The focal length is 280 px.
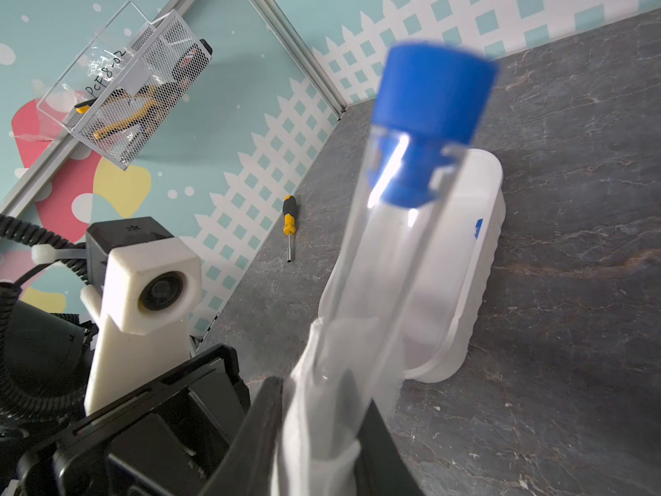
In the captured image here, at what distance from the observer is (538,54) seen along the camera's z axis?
42.2 centimetres

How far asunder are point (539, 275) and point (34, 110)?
0.798 m

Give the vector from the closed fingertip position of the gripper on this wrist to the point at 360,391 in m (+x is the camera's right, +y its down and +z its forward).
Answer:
(0.015, -0.011, -0.018)

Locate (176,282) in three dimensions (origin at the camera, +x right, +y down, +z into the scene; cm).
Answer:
(-7.0, 1.5, 12.0)

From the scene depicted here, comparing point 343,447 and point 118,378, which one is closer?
point 343,447

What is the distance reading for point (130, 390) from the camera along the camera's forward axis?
5.29 inches

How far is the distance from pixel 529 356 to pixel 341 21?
68.2cm

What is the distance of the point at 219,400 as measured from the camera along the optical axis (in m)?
0.136

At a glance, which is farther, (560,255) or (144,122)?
(144,122)

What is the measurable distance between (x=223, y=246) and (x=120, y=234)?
622 mm

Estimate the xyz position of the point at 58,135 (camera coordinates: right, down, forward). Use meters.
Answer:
(-0.485, -0.186, 0.449)

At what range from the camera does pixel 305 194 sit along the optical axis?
672 millimetres

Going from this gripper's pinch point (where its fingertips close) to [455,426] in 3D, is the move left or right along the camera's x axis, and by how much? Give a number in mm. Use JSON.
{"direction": "right", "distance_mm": 118}

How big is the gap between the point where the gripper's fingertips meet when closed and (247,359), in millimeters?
448

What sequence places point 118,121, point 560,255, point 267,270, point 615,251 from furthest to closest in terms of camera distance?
point 267,270 > point 118,121 > point 560,255 > point 615,251

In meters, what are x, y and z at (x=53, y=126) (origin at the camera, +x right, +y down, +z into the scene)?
(-0.479, -0.196, 0.435)

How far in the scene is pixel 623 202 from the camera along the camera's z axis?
0.272 meters

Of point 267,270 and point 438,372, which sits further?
point 267,270

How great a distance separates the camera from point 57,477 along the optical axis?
0.101m

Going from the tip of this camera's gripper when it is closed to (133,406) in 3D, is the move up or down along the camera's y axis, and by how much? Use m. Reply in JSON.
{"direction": "down", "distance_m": 0.022}

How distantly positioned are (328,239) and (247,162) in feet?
1.127

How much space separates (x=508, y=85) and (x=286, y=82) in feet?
1.729

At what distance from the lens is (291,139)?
2.536 feet

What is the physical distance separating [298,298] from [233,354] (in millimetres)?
314

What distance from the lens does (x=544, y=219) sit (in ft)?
1.002

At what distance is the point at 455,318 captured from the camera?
0.796 ft

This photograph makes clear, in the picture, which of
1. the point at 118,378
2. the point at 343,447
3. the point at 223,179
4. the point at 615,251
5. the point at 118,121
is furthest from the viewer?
the point at 223,179
